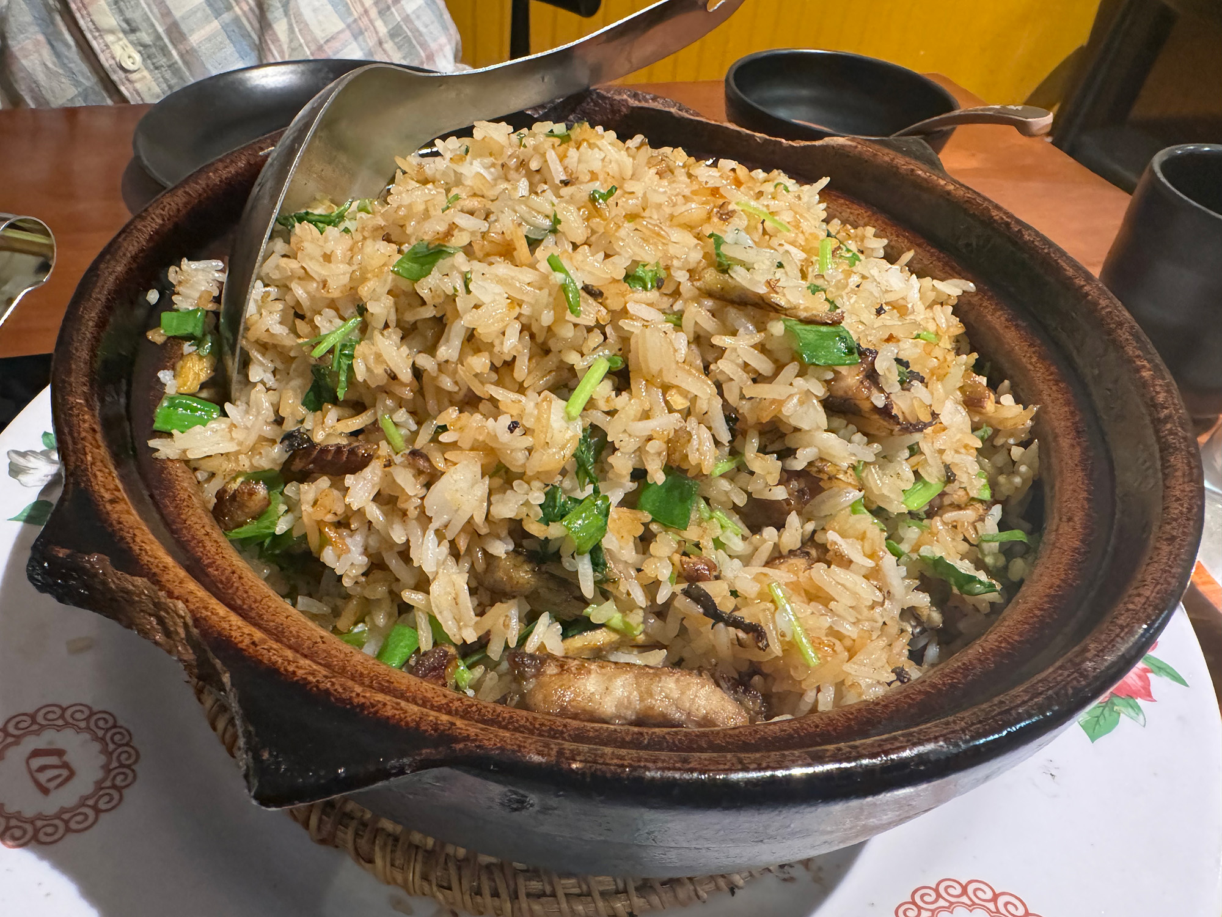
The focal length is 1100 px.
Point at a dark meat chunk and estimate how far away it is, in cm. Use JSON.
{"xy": [621, 692], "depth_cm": 26.7}
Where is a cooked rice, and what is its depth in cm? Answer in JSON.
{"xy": [645, 411], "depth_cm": 29.2}
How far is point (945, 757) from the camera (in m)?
0.216
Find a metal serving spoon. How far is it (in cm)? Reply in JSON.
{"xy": [974, 115], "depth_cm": 42.1}
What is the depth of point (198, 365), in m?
0.310
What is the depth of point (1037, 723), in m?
0.224
